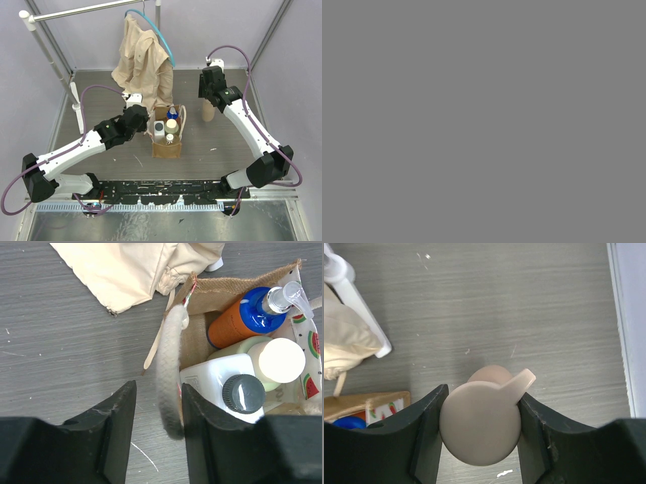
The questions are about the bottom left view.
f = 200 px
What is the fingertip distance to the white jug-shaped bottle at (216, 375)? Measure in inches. 2.7 in.
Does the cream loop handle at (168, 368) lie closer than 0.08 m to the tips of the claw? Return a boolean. True
